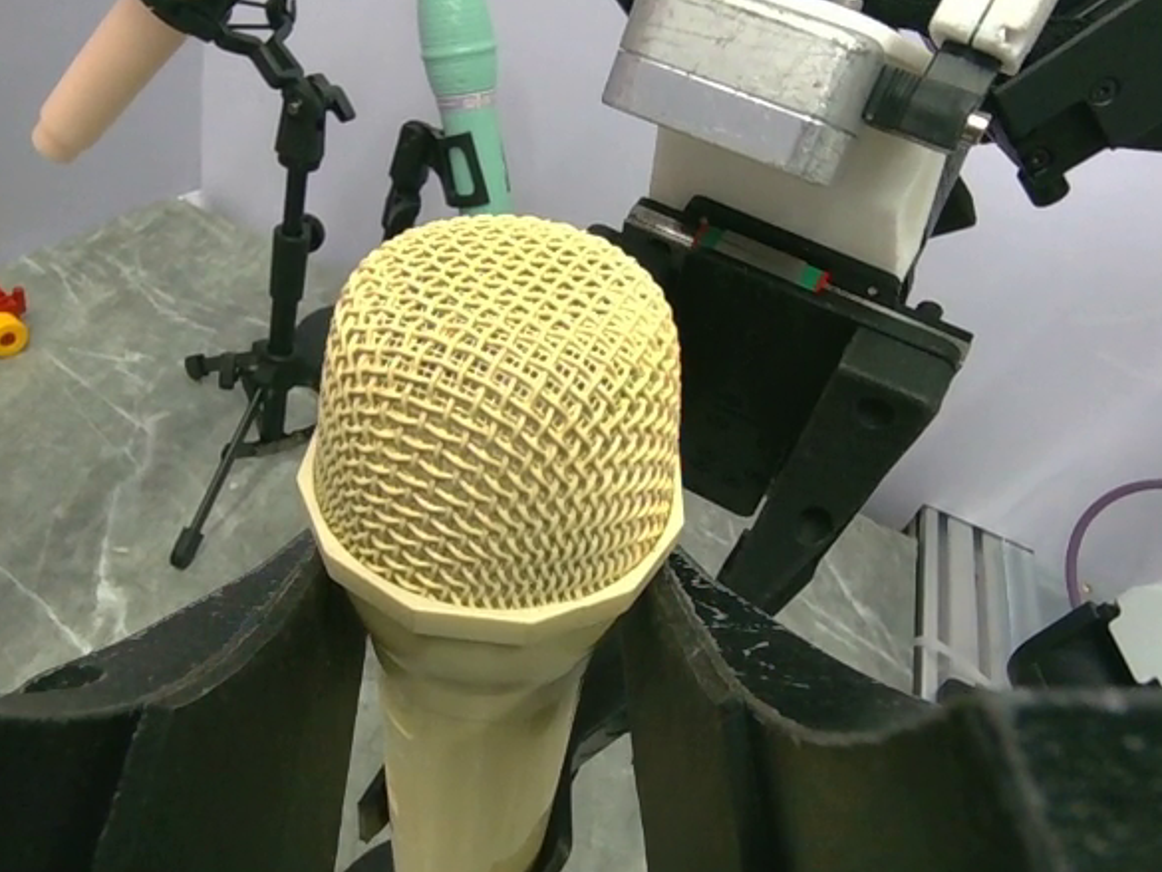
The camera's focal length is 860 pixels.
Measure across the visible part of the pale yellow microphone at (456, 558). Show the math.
Physical size ≈ 4.1 cm
Edge pixels: (324, 558), (664, 558)
Size in pixels = 664 - 324 = 340 px
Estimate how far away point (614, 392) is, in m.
0.092
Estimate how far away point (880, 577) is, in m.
0.625
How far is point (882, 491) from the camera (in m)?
0.707
